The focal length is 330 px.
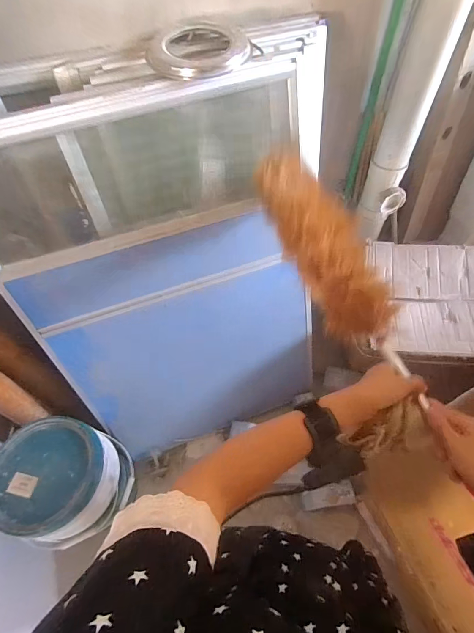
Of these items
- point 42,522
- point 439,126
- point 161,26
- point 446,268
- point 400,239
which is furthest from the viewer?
point 400,239

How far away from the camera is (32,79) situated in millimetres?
687

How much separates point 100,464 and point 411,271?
1.188 m

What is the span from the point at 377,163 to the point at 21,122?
96.4 cm

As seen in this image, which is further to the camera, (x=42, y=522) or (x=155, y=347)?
(x=155, y=347)

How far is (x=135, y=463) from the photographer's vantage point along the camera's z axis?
50.15 inches

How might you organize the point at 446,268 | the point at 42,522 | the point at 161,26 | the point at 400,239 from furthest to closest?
1. the point at 400,239
2. the point at 446,268
3. the point at 42,522
4. the point at 161,26

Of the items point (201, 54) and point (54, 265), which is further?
point (54, 265)

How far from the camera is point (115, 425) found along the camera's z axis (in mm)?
1212

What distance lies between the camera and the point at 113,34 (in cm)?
72.4

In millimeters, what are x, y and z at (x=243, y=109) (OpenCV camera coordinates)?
(15, -456, 738)

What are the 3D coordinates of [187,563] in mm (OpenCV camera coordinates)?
(-31, 157, 213)

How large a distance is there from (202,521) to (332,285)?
1.291ft

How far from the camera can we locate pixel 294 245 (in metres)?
0.625

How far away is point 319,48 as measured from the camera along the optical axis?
0.751 m

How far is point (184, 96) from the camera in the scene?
65.5cm

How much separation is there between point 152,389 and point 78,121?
3.084 feet

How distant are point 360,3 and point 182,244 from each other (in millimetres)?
733

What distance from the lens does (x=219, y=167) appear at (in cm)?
76.2

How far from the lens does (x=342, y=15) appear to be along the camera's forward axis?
2.739 ft

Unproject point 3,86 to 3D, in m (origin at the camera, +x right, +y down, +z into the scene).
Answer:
(-0.480, -0.471, 0.687)

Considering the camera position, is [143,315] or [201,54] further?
[143,315]

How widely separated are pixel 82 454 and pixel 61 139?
0.773m
